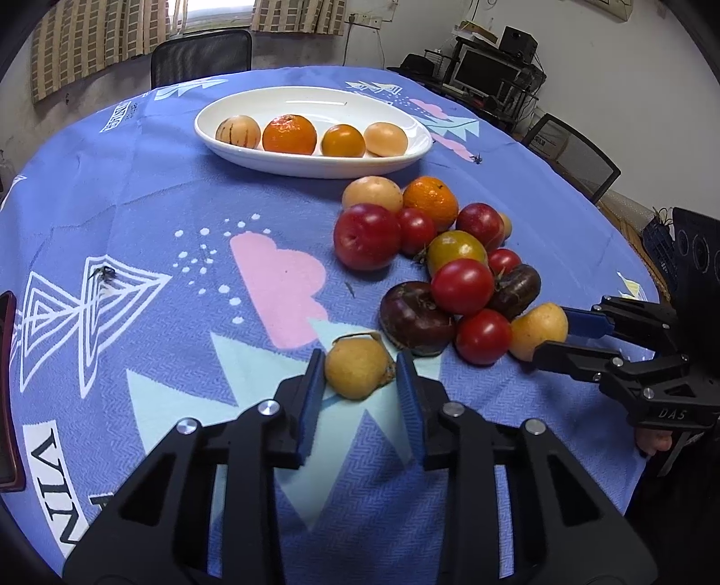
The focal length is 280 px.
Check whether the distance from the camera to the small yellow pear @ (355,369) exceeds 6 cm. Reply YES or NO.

YES

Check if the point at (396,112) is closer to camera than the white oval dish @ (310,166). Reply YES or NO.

NO

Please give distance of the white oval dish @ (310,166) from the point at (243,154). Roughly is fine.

5 cm

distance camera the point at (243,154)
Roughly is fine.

17 cm

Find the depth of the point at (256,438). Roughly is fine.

6 cm

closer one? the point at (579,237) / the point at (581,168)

The point at (579,237)

